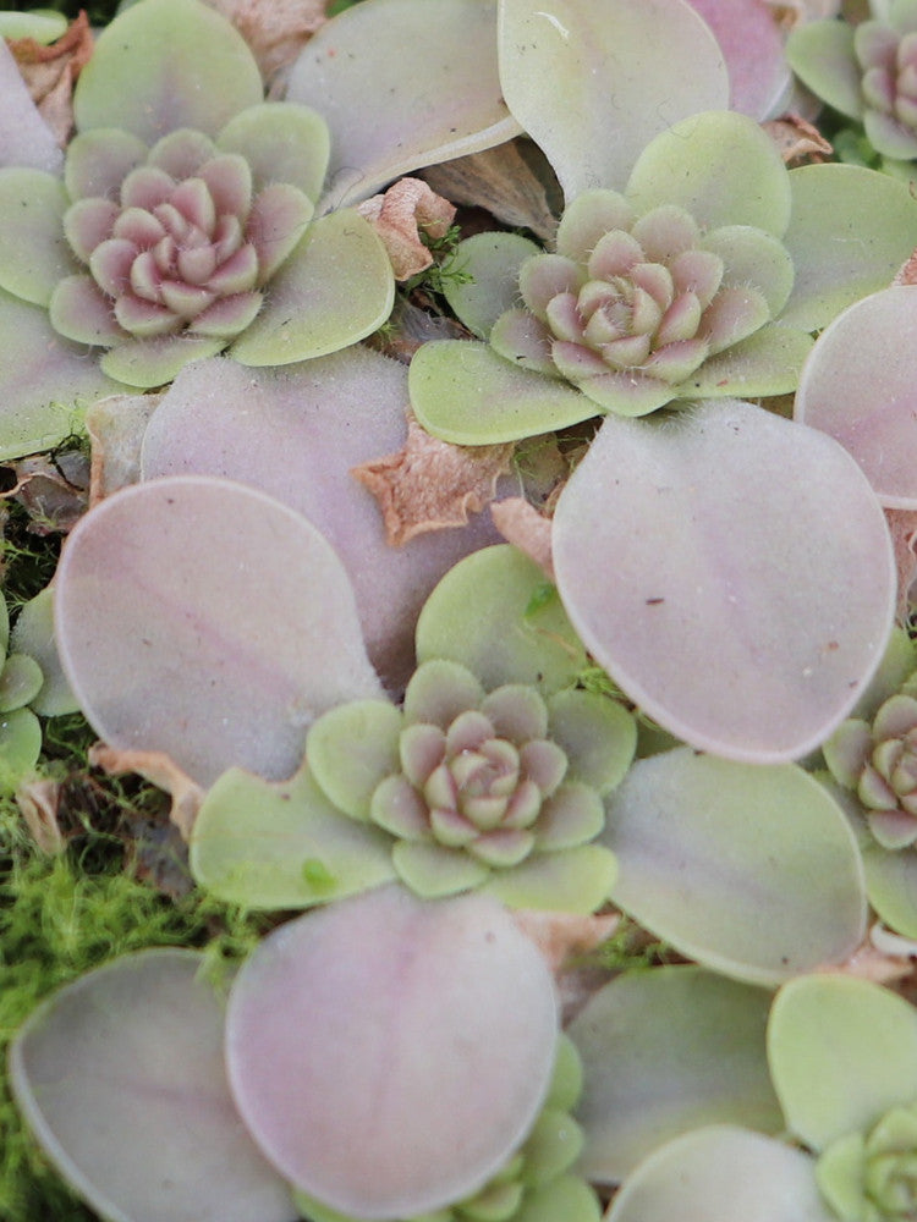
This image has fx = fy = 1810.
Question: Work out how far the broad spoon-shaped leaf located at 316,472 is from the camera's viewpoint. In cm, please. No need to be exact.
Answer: 14 cm

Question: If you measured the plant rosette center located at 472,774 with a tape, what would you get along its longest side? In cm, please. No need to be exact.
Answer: 2 cm

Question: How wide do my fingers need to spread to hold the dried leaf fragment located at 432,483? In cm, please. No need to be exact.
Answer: 1 cm

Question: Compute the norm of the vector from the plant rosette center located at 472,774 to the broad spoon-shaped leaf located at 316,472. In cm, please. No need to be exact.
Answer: 3 cm

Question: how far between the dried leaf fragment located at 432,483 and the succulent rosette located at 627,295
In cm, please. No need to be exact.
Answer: 2 cm

